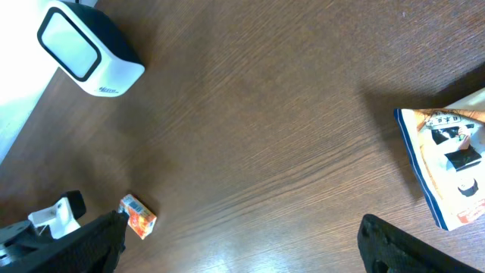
<question>Where is the snack bag at (443, 132) left-right relative to the gripper fingers, and how far in centimeters? Leave out the unit. Positive means right.</question>
<answer>17.7</answer>
<question>Where does the small orange tissue pack at (142, 220) sit laterally compared with the fingertips in centimeters? Leave out the unit. Positive means right.</question>
<answer>-18.4</answer>
<question>How far must you still advance to be level with the small orange tissue pack at (142, 220) in centimeters? Leave out the unit.</question>
<answer>27.5</answer>
<question>Give the along-axis distance from the fingertip plane to the snack bag at (443, 132). Report lengths in centimeters. Leave out the unit.</question>
<answer>12.4</answer>
